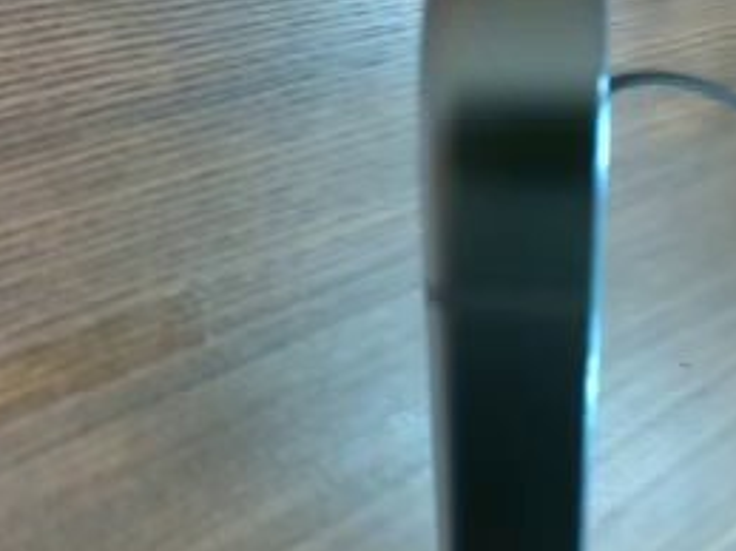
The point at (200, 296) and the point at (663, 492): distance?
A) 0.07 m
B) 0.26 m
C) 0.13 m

B)

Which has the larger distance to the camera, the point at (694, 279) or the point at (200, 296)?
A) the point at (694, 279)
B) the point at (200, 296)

A)

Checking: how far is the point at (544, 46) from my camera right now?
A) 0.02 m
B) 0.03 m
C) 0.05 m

C)

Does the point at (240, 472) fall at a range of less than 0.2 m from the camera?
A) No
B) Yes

A)

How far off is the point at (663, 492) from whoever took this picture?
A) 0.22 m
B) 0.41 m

B)

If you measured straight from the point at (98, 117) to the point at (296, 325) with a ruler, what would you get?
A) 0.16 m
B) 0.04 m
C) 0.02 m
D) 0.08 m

D)

